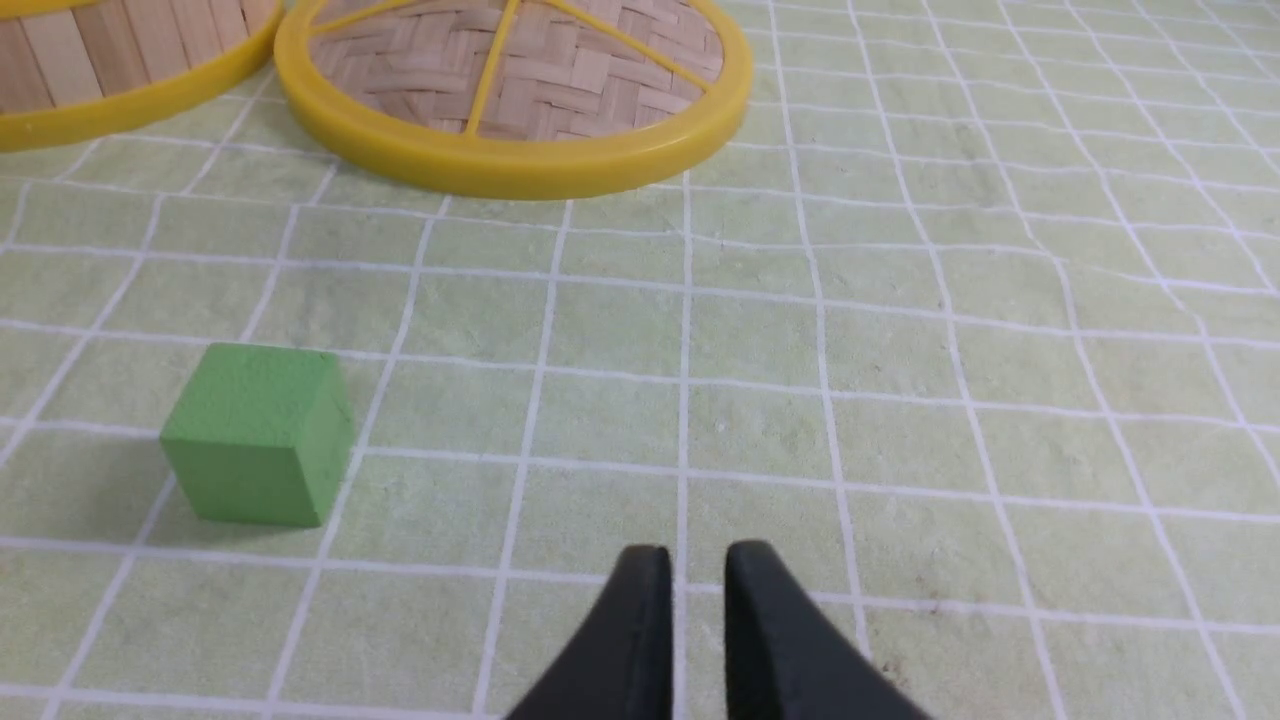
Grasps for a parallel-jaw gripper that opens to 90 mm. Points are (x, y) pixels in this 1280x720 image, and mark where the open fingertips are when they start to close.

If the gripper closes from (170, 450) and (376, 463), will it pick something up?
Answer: Yes

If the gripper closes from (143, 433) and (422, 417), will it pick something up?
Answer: Yes

